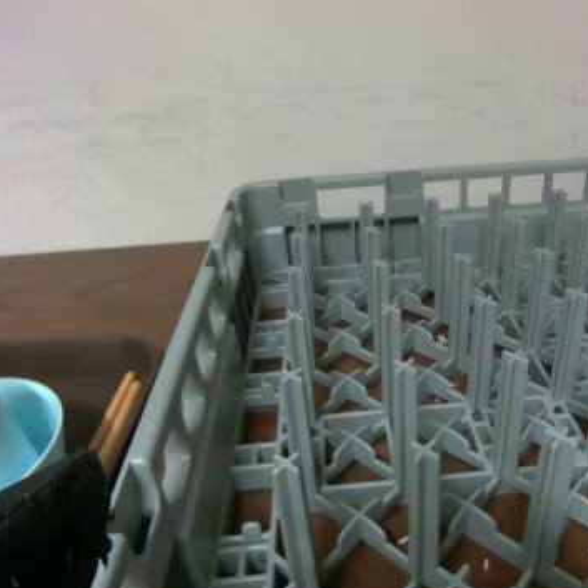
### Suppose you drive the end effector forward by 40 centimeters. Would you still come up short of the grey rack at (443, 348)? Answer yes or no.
No.

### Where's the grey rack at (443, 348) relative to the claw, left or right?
Right.

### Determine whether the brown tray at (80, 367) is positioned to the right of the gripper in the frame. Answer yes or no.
No.

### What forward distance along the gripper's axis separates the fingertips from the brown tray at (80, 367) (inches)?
11.0 inches.

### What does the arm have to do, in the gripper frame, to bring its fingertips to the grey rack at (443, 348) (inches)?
Right 2.2 inches; down 5.0 inches; forward 10.7 inches.

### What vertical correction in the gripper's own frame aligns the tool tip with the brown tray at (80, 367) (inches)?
Down 5.9 inches.

